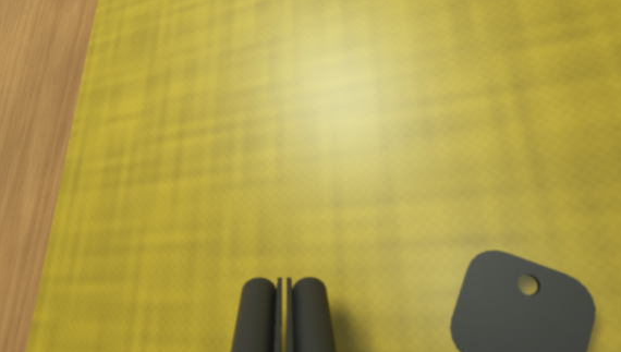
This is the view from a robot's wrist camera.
Prompt: Measure how far the surface at (x=39, y=170) and the key @ (x=522, y=327) are from each other. Reply in plain English.
Response: It's about 164 mm.

Prompt: From the camera, how far is the key @ (x=522, y=327)? Reply in plain English.
Response: 79 mm.

Prompt: In terms of depth, which comes first from the camera: the surface at (x=87, y=316) or the surface at (x=581, y=84)? Reply in plain English.
Response: The surface at (x=581, y=84) is closest.

Prompt: Which has the larger depth value, the surface at (x=193, y=113) or the surface at (x=520, y=20)? Reply in plain English.
Response: Looks like the surface at (x=193, y=113).

Prompt: What distance separates the surface at (x=531, y=100) from the camera? Reply in plain English.
Response: About 92 mm from the camera.

Prompt: Tell me the distance between the surface at (x=531, y=100) and the surface at (x=87, y=231). Reply in plain English.
Response: 138 mm

Prompt: what is distance of the surface at (x=39, y=170) to the camera
Reply in plain English.
Response: Roughly 147 mm.

